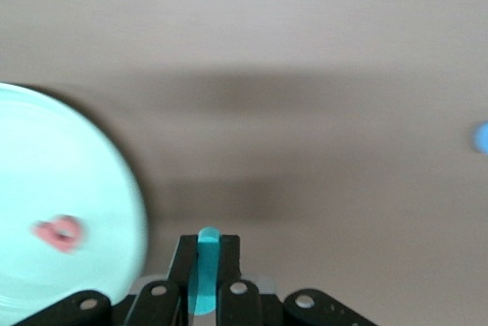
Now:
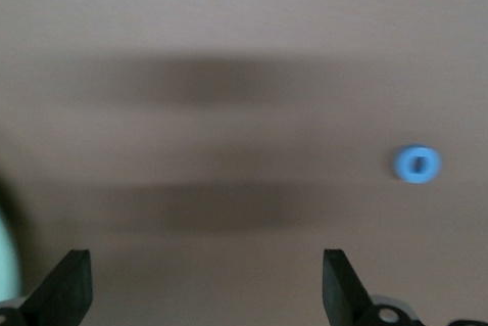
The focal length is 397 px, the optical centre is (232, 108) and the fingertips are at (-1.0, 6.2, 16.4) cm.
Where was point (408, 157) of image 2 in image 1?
out of view
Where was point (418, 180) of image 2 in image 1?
out of view
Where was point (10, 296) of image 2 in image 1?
[138, 254]
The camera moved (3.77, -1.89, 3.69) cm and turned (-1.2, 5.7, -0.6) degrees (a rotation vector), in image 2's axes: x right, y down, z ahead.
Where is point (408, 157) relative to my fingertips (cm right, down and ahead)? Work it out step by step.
Same point in image 1: out of view, so can't triangulate
Depth by eye ≈ 24.7 cm
Right of the camera = (x - centre x) × depth / focal length = (408 - 232) × 24.7 / 397 = 11.0 cm
Down from the camera = (y - centre y) × depth / focal length = (157 - 108) × 24.7 / 397 = 3.0 cm
Offset = (right, down, depth) - fingertips = (11.0, 3.0, 24.7) - (-1.0, 6.2, 16.4) = (12.0, -3.2, 8.3) cm
Between the fingers? no
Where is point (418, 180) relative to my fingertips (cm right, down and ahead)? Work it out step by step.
Same point in image 1: out of view, so can't triangulate
Depth by eye ≈ 25.0 cm
Right of the camera = (x - centre x) × depth / focal length = (418 - 232) × 25.0 / 397 = 11.7 cm
Down from the camera = (y - centre y) × depth / focal length = (180 - 108) × 25.0 / 397 = 4.5 cm
Offset = (right, down, depth) - fingertips = (11.7, 4.5, 25.0) - (-1.0, 6.2, 16.4) = (12.7, -1.7, 8.6) cm
Between the fingers? no
